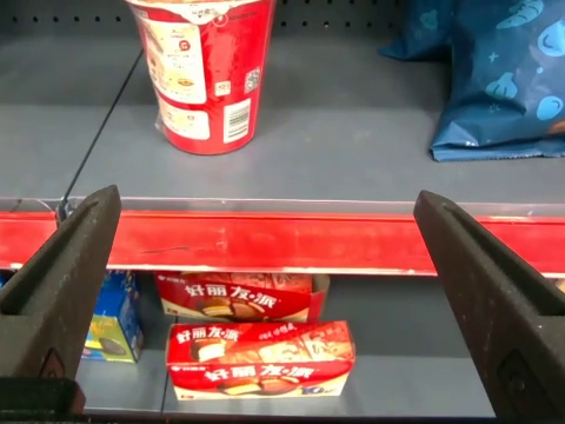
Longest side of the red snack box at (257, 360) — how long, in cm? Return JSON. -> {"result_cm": 23.1}
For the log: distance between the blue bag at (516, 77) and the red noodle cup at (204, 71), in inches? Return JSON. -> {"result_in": 7.8}
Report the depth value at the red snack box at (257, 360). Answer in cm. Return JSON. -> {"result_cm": 46.5}
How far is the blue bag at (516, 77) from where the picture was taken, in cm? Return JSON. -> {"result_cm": 24.5}
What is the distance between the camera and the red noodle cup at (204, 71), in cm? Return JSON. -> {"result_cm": 23.0}
